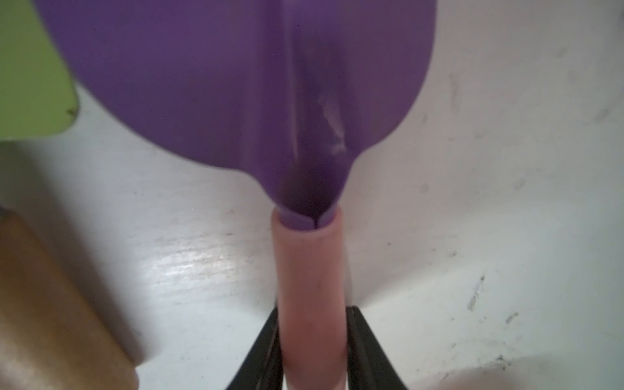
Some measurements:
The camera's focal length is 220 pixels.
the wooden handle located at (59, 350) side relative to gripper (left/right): left
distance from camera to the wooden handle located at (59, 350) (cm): 6.1
